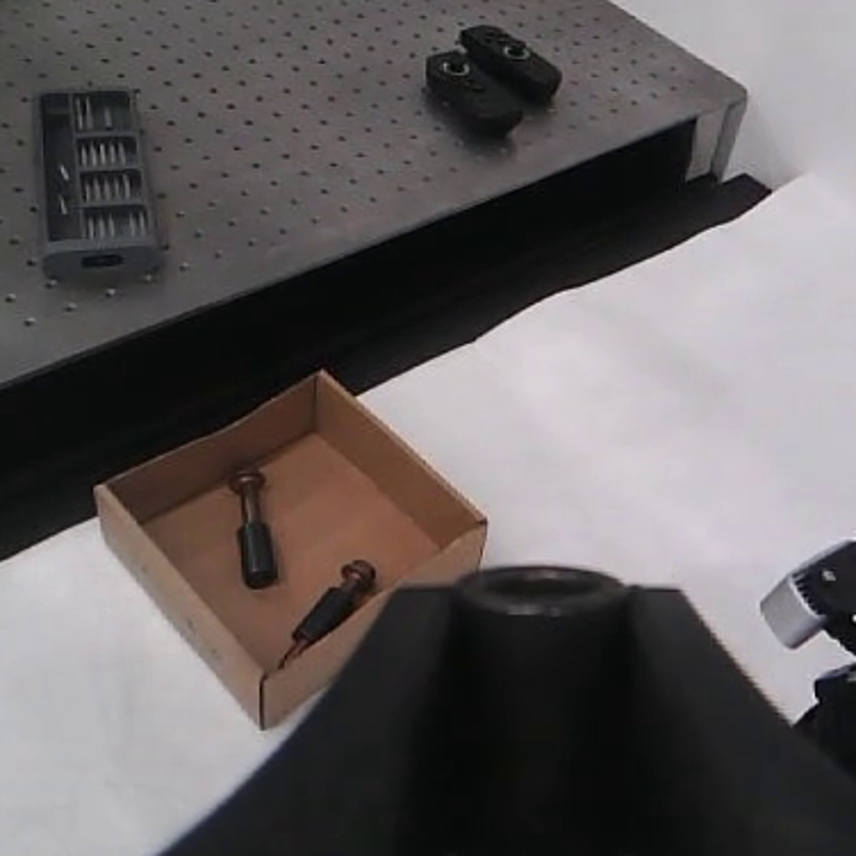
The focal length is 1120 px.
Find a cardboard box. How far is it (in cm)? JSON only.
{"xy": [351, 495], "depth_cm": 66.8}
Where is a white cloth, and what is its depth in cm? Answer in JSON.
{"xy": [782, 390], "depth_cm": 79.2}
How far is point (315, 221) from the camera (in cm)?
76.1
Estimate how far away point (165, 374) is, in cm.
69.6
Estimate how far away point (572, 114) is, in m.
0.910
